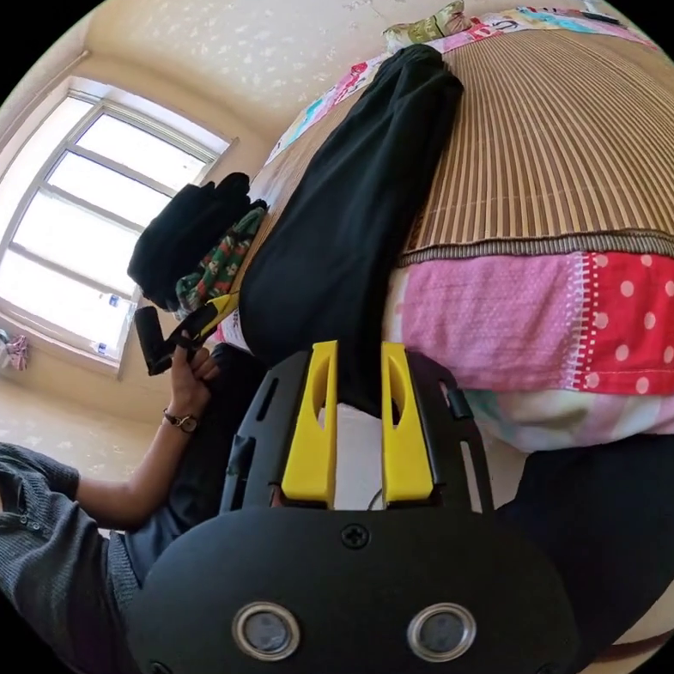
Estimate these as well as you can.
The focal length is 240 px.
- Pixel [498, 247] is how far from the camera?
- About 10.8 cm from the camera.
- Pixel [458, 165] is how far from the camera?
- About 15.5 cm from the camera.
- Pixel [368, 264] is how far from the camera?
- About 16.5 cm from the camera.
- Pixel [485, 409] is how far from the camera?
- About 12.3 cm from the camera.
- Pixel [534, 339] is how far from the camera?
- About 9.2 cm from the camera.
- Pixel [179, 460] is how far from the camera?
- About 31.2 cm from the camera.
